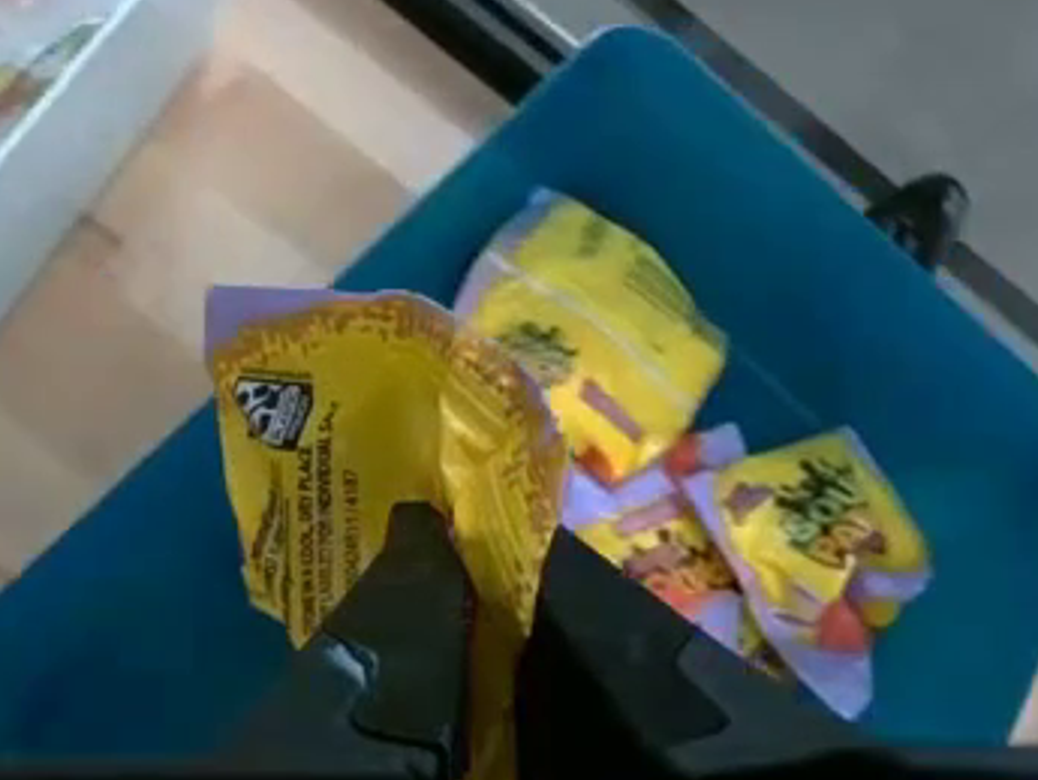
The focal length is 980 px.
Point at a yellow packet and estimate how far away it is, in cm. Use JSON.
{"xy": [576, 296], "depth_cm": 29.6}
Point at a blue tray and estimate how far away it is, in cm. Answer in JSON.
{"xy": [115, 658], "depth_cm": 23.9}
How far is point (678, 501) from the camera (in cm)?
28.4
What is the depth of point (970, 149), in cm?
173.8
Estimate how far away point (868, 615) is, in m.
0.27
